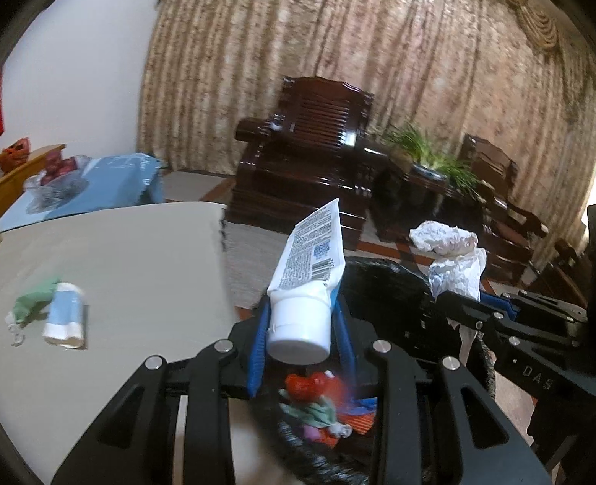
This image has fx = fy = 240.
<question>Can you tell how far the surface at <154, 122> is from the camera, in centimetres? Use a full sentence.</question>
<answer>Along the camera's viewing axis, the surface at <154, 122> is 185.1 cm out.</answer>
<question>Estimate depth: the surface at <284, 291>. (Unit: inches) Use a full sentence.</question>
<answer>The range from the camera to the surface at <284, 291> is 4.2 in.</answer>
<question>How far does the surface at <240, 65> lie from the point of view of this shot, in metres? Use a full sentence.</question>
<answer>The surface at <240, 65> lies at roughly 1.588 m from the camera.</answer>
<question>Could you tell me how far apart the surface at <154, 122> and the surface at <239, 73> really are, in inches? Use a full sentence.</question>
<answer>The vector from the surface at <154, 122> to the surface at <239, 73> has a length of 39.5 in.</answer>
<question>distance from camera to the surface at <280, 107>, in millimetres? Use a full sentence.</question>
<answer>The surface at <280, 107> is at a depth of 1556 mm.</answer>
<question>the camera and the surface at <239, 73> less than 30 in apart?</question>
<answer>nope</answer>
